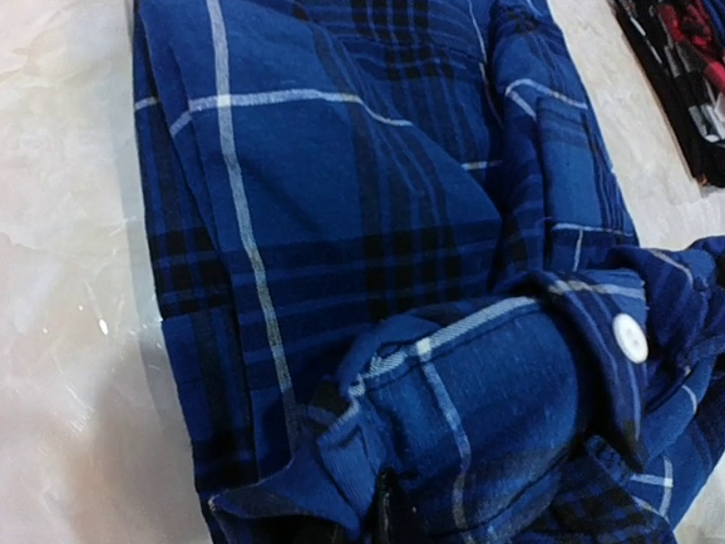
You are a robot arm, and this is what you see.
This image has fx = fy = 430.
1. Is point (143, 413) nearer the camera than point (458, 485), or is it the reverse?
point (458, 485)
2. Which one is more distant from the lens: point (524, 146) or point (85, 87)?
point (524, 146)
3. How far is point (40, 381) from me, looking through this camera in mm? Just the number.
99
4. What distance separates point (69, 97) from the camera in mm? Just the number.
117
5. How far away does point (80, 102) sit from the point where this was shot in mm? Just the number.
118
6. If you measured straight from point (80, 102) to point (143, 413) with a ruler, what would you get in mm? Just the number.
107
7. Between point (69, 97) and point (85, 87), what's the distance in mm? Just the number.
7
